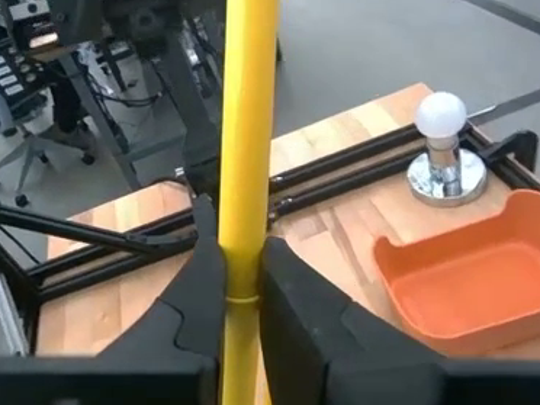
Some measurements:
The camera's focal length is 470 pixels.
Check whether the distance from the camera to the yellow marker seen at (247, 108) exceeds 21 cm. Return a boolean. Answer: False
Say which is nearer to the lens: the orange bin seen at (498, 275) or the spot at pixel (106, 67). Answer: The orange bin seen at (498, 275)
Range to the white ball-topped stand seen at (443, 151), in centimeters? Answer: 66.2 cm
